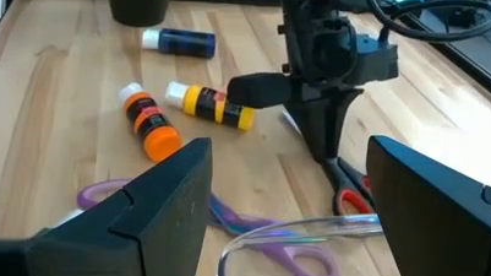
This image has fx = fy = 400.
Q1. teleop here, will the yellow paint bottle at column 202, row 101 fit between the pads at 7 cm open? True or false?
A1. true

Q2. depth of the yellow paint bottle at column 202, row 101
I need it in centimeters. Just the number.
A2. 43.3

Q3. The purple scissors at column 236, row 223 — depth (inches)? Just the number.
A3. 13.3

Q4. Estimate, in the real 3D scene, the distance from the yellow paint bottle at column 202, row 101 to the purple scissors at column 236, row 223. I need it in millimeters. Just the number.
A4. 145

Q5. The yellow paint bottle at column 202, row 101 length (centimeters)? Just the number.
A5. 10.0

